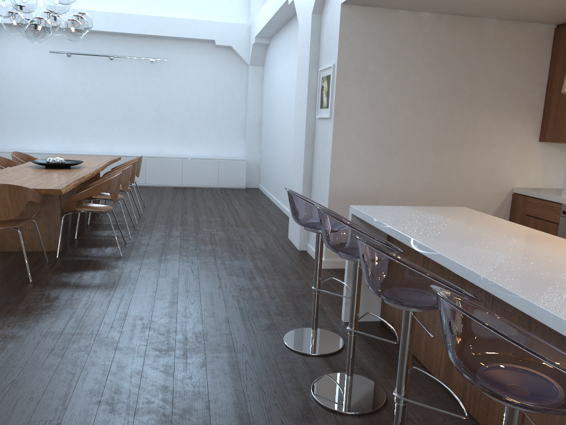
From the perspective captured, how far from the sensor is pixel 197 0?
9.97 m

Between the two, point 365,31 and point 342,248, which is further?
point 365,31

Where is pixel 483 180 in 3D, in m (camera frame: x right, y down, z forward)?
(2.07, -0.33, 5.07)

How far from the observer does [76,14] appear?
18.4 ft

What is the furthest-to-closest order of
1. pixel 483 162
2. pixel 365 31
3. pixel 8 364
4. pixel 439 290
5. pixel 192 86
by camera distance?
pixel 192 86
pixel 483 162
pixel 365 31
pixel 8 364
pixel 439 290

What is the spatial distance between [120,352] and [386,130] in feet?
10.3

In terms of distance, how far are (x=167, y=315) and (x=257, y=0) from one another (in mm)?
8098

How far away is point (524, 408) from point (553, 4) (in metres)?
4.13

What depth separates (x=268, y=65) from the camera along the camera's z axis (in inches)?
376

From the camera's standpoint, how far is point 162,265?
4.75 meters

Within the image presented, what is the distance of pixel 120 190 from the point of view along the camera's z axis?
6.44 meters

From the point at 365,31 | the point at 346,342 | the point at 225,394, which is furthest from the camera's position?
the point at 365,31

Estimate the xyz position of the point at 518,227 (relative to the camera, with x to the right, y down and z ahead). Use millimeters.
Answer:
(1413, 91, 2945)

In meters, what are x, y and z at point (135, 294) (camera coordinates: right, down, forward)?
(-1.19, 0.66, 3.94)

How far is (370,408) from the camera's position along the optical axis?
248 centimetres

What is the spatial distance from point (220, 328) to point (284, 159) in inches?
191

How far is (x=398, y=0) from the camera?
4260 millimetres

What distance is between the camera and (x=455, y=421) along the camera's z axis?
7.97 feet

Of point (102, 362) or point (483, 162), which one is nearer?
point (102, 362)

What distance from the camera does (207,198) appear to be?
29.0 feet

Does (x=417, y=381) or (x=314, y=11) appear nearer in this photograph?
(x=417, y=381)

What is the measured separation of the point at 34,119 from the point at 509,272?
1001 centimetres

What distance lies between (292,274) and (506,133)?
8.65 ft
